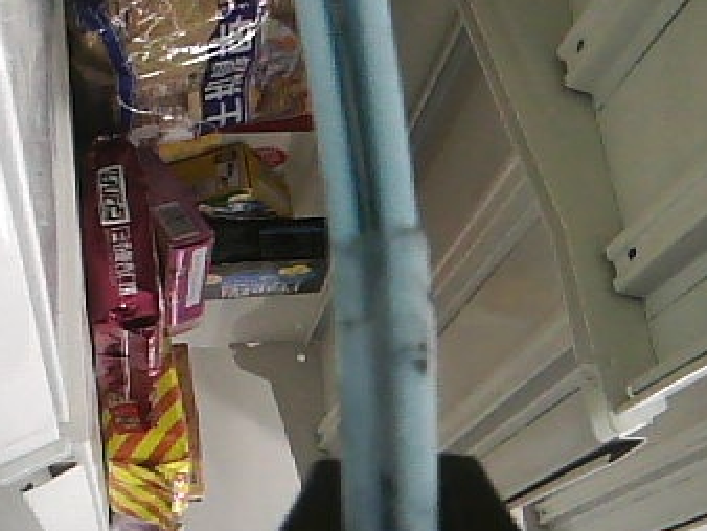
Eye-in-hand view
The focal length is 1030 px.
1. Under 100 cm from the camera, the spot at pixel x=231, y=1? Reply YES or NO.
YES
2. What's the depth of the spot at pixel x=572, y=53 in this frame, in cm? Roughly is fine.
That's 55 cm.
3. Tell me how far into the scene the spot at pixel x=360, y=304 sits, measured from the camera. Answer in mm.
Somewhere near 96 mm.
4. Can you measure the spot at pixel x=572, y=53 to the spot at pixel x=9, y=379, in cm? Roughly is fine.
I get 35 cm.
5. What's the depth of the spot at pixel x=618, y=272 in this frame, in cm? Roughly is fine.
I'd say 51 cm.
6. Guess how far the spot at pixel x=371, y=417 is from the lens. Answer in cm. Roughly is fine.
Estimated at 10 cm.
